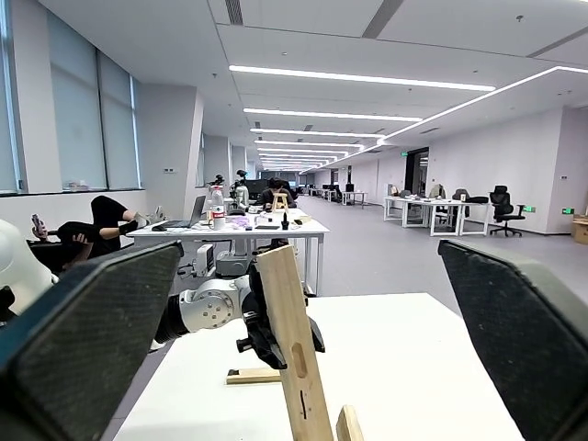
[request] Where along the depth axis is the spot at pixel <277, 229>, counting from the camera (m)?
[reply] Approx. 2.039 meters
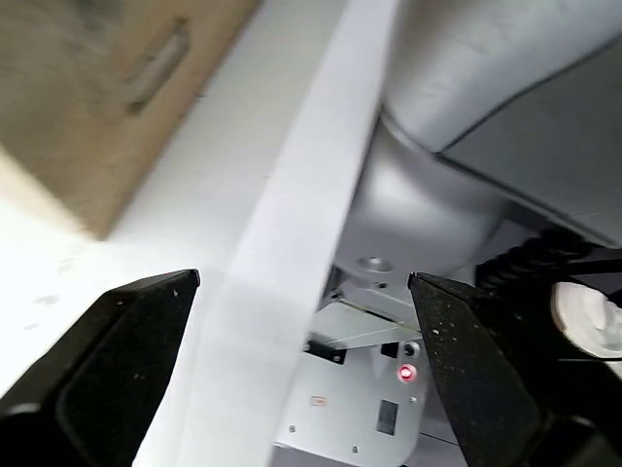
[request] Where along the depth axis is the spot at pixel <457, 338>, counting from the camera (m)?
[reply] Approx. 0.071 meters
